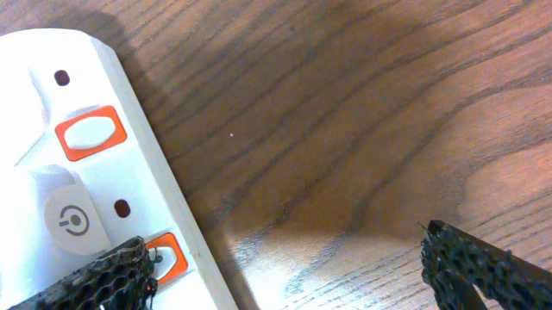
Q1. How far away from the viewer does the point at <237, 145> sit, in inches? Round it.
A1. 5

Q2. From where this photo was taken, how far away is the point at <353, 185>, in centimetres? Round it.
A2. 12

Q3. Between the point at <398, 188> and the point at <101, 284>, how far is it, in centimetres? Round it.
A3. 11

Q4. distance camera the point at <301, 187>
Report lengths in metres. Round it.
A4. 0.12

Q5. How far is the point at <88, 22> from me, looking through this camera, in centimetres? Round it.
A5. 13

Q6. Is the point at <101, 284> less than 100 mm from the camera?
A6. yes

